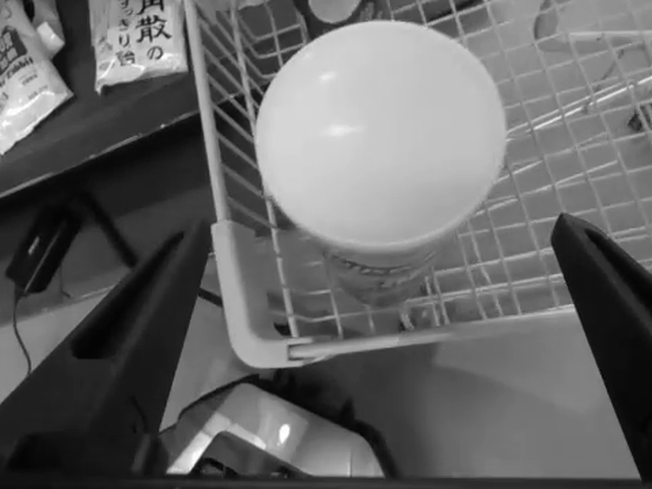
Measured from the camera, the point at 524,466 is 31.7in away.
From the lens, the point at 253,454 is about 29.5in away.
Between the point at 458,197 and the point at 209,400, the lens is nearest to the point at 458,197.
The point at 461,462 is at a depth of 33.1in.
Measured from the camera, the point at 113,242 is 40.7in away.
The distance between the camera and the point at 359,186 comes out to 4.1in.
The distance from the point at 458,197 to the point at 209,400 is 30.5in.
